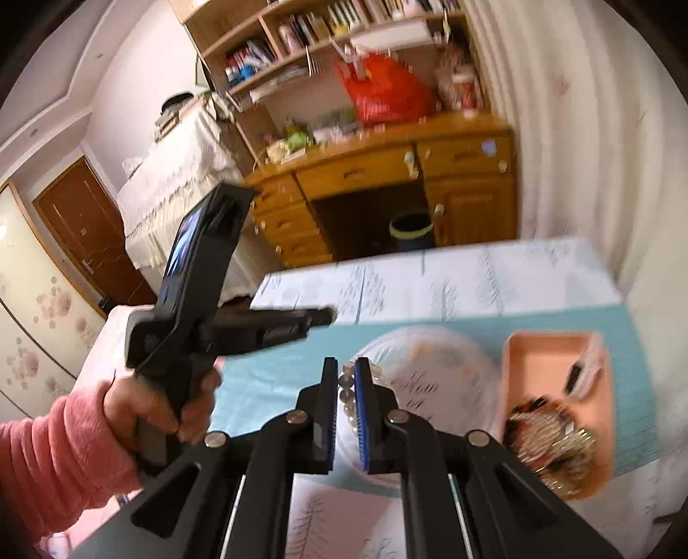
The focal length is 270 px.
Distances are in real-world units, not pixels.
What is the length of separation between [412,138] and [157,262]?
1.864 metres

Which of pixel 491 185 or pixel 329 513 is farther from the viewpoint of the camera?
pixel 491 185

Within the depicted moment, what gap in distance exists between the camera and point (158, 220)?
1.349 meters

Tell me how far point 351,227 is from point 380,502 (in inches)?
51.22

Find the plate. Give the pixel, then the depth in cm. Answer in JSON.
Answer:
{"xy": [434, 365], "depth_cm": 30.3}

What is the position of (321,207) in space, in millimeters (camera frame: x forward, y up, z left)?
(1149, 403, 107)

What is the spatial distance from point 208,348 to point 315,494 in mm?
237

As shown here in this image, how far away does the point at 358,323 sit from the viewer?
1.285 feet

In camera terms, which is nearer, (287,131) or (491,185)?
(491,185)

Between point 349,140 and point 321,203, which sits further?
point 321,203

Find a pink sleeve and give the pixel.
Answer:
(56, 434)

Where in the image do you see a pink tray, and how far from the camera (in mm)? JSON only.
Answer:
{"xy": [545, 348], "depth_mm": 238}

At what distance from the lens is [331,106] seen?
1.151 meters

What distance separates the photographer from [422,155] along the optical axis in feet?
2.549

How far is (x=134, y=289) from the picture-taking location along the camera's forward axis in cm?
221.8

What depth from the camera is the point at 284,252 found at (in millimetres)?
1355

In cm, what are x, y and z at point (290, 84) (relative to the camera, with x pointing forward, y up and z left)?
(84.5, 91.6, 23.7)

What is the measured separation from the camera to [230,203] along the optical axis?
0.452ft

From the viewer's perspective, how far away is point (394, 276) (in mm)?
428

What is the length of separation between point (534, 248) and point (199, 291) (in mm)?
460
